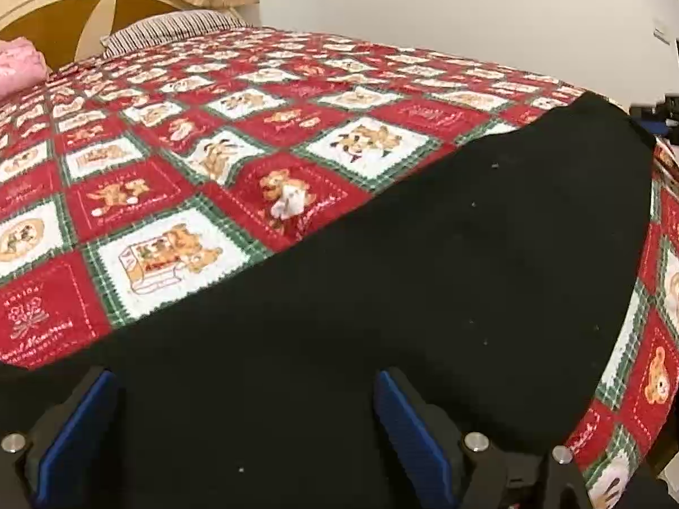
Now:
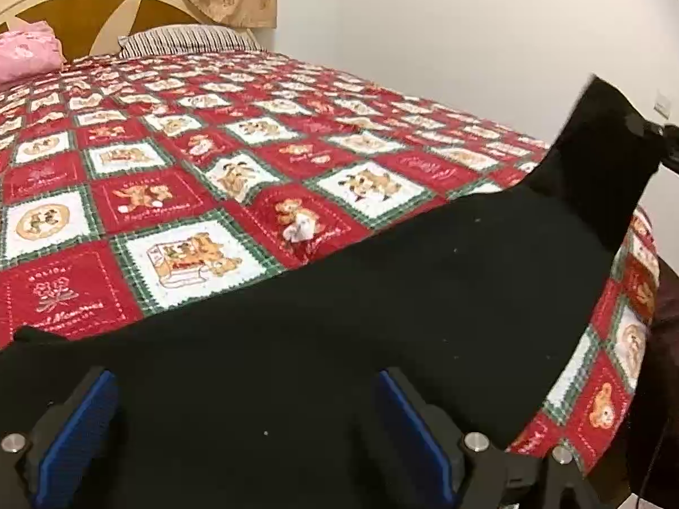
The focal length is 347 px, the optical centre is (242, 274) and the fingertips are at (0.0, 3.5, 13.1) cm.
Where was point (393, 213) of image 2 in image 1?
[396, 170]
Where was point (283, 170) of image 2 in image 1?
[269, 140]
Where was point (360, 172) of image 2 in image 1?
[354, 129]
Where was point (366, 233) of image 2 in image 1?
[365, 197]
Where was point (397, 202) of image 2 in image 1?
[399, 157]
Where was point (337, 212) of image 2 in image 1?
[330, 178]
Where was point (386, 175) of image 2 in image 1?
[384, 128]
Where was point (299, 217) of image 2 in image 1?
[287, 190]
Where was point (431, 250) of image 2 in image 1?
[438, 211]
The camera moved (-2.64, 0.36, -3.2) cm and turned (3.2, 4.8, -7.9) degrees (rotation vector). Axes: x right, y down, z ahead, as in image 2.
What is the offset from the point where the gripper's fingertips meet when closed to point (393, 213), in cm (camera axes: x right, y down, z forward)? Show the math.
Match in image 1: (396, 170)
Lens distortion: too large to triangulate
Estimated depth ~ 25.0 cm
Right of the camera ~ 11.8 cm
Down from the camera ~ -4.8 cm
Offset = (right, down, depth) - fingertips = (11.8, -4.8, 25.0) - (0.0, 3.5, 13.1) = (11.8, -8.3, 11.9) cm
Between the fingers? no
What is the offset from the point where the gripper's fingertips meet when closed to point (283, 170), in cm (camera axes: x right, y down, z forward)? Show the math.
Match in image 1: (269, 140)
Lens distortion: small
Without the rotation = (269, 140) rotated by (-3.2, -4.8, 7.9) degrees = (256, 165)
Disparity in x = 256 - 283 = -27 px
Pixels from centre = 256 - 242 = 14 px
Depth = (focal length * move right - pixels from centre * move ahead) / disparity = (347 * (-2.64) - 14 * (-3.2)) / (-27) = (-916.08 - (-44.8)) / (-27) = -871.28 / (-27) = 32.3 cm
Right of the camera ~ 4.0 cm
Down from the camera ~ -10.1 cm
Offset = (right, down, depth) - fingertips = (4.0, -10.1, 32.3) - (0.0, 3.5, 13.1) = (4.0, -13.6, 19.2) cm
Between the fingers? no
